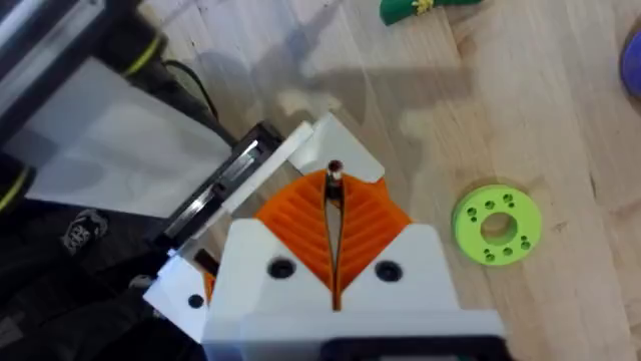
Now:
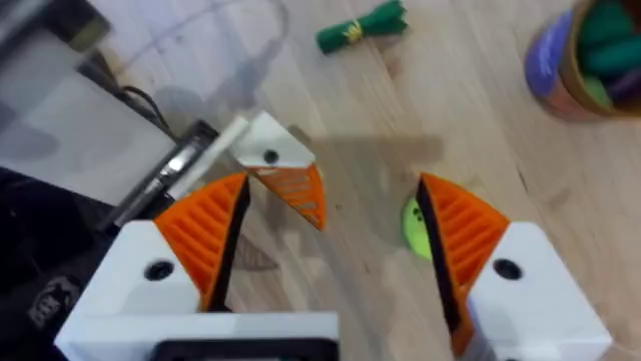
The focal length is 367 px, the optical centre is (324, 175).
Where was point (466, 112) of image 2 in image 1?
[541, 104]
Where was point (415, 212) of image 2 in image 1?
[469, 211]
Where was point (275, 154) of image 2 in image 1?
[339, 163]
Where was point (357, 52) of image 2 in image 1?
[423, 23]
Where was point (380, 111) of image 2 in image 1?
[442, 96]
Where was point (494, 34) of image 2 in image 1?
[591, 13]
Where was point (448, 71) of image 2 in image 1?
[528, 54]
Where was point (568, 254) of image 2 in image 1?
[629, 266]
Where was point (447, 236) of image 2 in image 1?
on the gripper
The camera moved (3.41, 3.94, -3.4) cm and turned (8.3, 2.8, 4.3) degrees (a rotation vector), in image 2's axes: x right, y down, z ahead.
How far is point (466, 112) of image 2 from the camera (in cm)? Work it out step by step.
Match in image 1: (541, 104)
Lens distortion: small
Corrected for the turn = (541, 104) rotated by (-8.3, -2.8, -4.3) degrees = (510, 145)
Parallax in x = 510 - 466 = 44 px
Pixels from centre = 510 - 324 = 186 px
Depth = (focal length × move right - pixels from centre × move ahead) / parallax = (367 × 3.41 - 186 × (-3.4)) / 44 = (1251.47 - (-632.4)) / 44 = 1883.87 / 44 = 42.8 cm
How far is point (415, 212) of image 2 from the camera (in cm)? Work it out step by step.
Match in image 1: (469, 211)
Lens distortion: small
Corrected for the turn = (469, 211) rotated by (-8.3, -2.8, -4.3) degrees = (456, 254)
Parallax in y = 254 - 212 = 42 px
Pixels from centre = 254 - 175 = 79 px
Depth = (focal length × move down - pixels from centre × move ahead) / parallax = (367 × 3.94 - 79 × (-3.4)) / 42 = (1445.98 - (-268.6)) / 42 = 1714.58 / 42 = 40.8 cm
